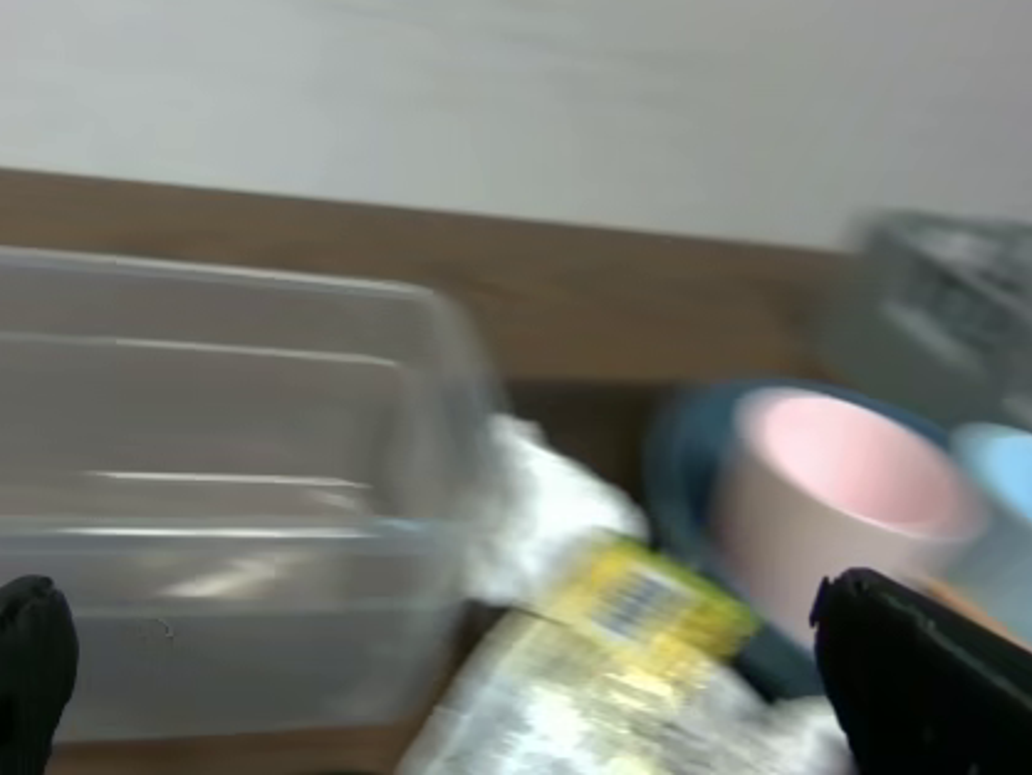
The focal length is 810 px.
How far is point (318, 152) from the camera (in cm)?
58.8
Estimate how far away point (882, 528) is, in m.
0.255
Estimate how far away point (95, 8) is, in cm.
51.2
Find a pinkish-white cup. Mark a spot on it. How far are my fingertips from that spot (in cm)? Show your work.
Where the fingertips would meet: at (431, 615), depth ≈ 9.5 cm
Pinkish-white cup: at (810, 518), depth ≈ 26.5 cm
Forward = object depth - fingertip depth = 26.5 - 9.5 = 17.0 cm
Right of the fingertips ≈ 12.4 cm
Down from the fingertips ≈ 2.8 cm
Straight-line distance = sqrt(forward^2 + right^2 + down^2) = sqrt(17.0^2 + 12.4^2 + 2.8^2) = 21.2 cm
